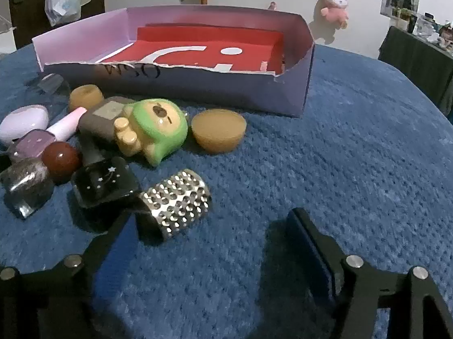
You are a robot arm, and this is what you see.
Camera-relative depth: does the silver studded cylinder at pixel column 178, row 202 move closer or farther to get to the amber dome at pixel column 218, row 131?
farther
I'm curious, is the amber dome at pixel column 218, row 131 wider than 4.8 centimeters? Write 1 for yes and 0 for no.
0
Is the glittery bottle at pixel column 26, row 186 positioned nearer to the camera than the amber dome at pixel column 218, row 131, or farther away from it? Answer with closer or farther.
closer
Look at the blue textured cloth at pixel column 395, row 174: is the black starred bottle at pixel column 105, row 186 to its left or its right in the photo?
left
